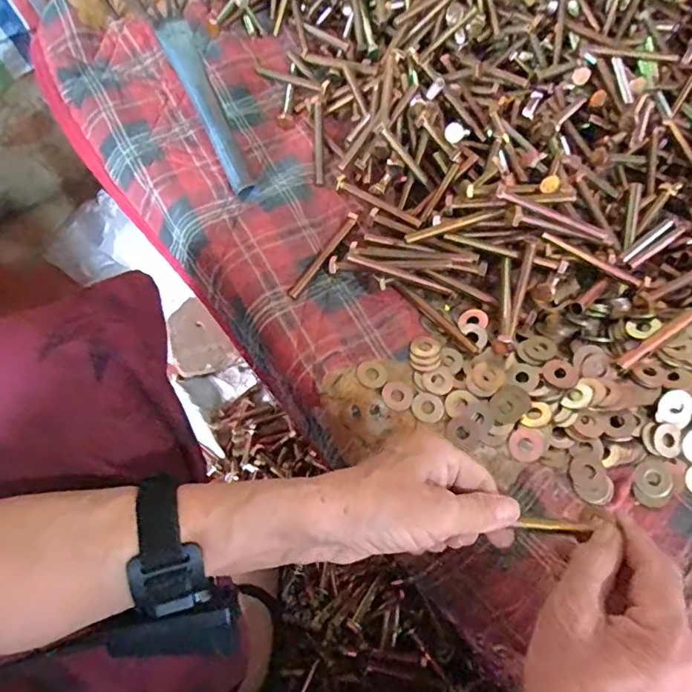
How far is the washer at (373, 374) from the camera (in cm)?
41.0
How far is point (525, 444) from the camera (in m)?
0.380
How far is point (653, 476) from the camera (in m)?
0.369
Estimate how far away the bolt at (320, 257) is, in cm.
46.0
